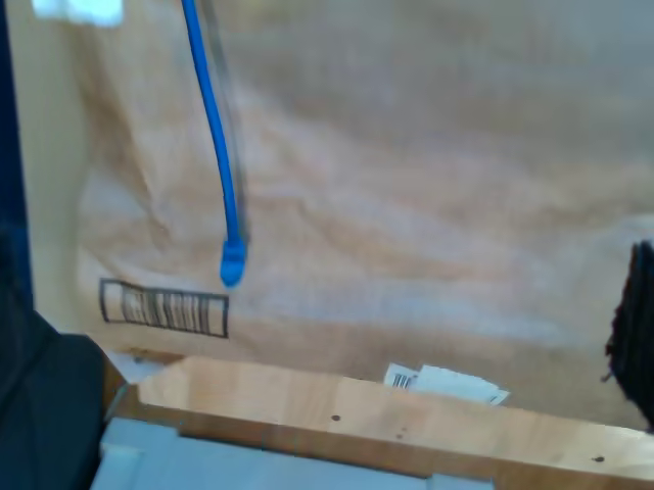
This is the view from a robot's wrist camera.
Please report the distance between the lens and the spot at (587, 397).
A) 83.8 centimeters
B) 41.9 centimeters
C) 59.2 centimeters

B

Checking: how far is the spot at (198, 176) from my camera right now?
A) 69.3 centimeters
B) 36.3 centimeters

B

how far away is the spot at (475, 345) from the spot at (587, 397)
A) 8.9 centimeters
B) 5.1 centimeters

A

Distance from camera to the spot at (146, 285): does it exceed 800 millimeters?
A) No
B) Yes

A

